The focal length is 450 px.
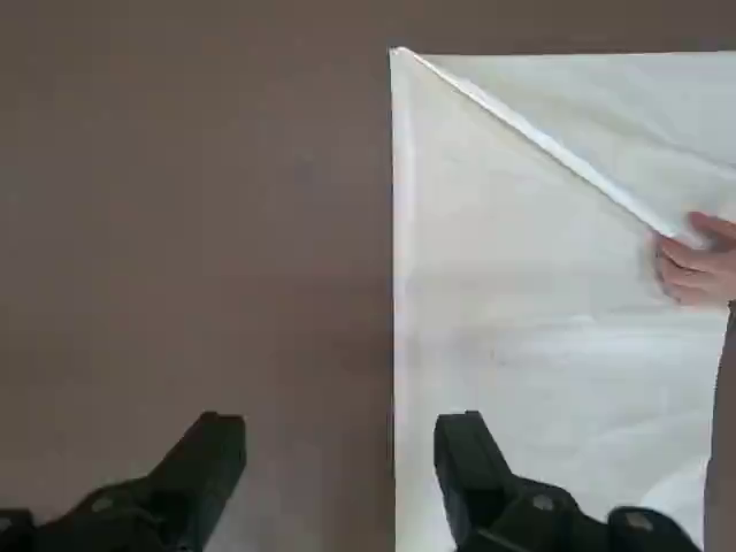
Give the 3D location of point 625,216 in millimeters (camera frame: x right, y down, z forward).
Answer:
(332, -84, 579)

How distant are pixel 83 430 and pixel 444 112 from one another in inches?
26.53

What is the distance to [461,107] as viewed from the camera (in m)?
0.560

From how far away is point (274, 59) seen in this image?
1.824 feet

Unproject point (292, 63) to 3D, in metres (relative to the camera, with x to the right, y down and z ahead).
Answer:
(-0.099, -0.273, 0.556)

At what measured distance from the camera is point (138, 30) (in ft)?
1.821

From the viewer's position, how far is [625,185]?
1.875 feet

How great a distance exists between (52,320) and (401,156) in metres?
0.533

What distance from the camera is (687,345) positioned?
60.6 cm

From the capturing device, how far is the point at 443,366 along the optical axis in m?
0.613

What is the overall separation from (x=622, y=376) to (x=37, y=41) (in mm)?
888

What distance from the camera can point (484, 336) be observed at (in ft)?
1.987

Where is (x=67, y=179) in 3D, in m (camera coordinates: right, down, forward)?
(-0.403, -0.134, 0.584)

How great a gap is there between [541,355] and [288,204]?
0.399m

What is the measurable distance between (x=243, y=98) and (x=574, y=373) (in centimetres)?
57.4

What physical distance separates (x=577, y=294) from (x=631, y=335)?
96 millimetres

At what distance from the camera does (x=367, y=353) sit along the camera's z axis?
612 millimetres

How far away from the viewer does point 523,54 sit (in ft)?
1.803
